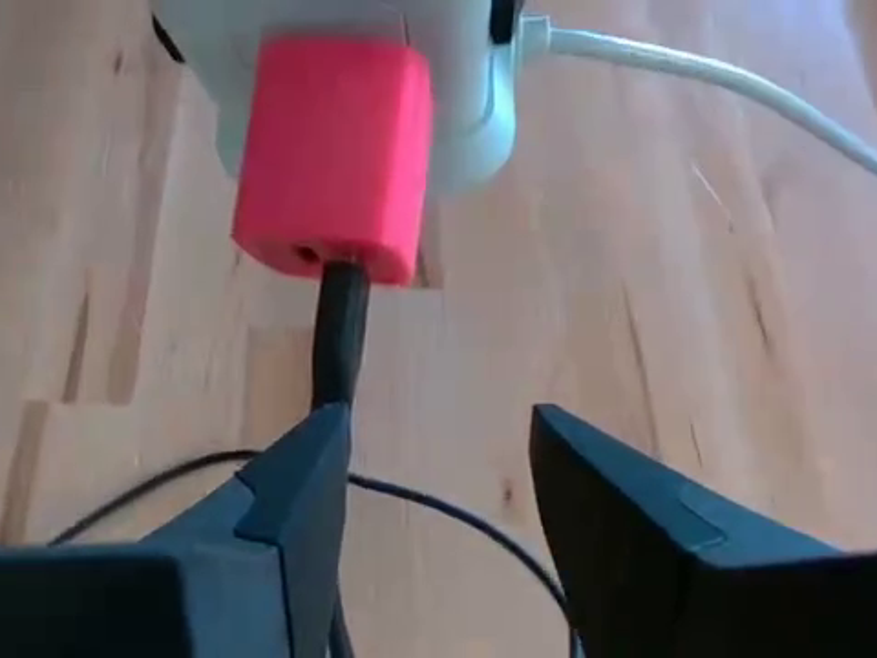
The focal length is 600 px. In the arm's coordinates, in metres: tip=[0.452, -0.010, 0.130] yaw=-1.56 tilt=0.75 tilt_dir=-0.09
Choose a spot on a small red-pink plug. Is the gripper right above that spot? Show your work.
Small red-pink plug: pixel (333, 156)
Where the gripper would land: (391, 507)
Error right in the image: about -0.024 m
Error up in the image: about 0.045 m
Image right, in the arm's axes = (cos(yaw), sin(yaw)) = (cos(-1.56), sin(-1.56)) = (0.011, -1.000)
Image up, in the arm's axes = (-sin(yaw), cos(yaw)) = (1.000, 0.011)
Move = error right * image right + error up * image up = -0.024 * (0.011, -1.000) + 0.045 * (1.000, 0.011) = (0.045, 0.024) m
Target = tip + move = (0.452, -0.010) + (0.045, 0.024) = (0.497, 0.014) m
Distance to move = sqrt(0.045^2 + 0.024^2) = 0.051 m
Lined up (within 0.02 m)? 0.051 >= 0.02, so no
